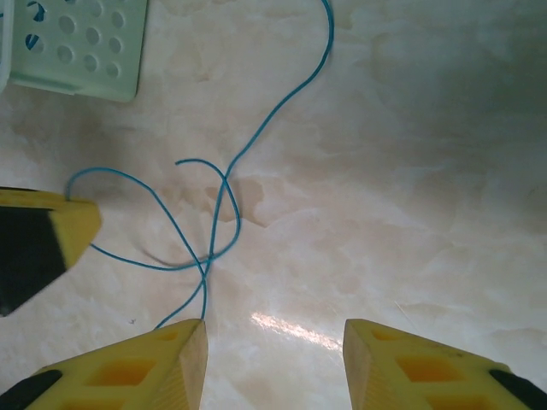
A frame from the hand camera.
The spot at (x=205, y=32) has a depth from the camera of 19.9 cm.
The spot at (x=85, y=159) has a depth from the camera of 25.4 cm.
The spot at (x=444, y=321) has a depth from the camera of 15.4 cm.
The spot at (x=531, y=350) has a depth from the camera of 14.0 cm.
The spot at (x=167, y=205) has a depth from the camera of 22.1 cm.
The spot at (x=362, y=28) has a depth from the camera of 16.0 cm.
